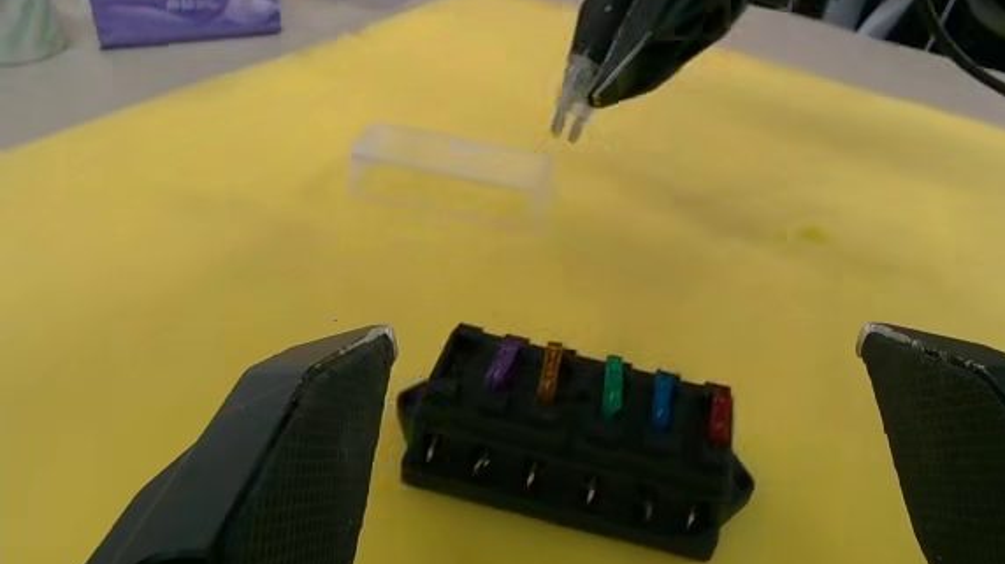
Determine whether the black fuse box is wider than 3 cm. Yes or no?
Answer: Yes
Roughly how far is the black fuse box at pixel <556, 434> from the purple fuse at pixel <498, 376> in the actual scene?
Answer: 2.4 cm
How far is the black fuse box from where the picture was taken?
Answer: 19.5 cm
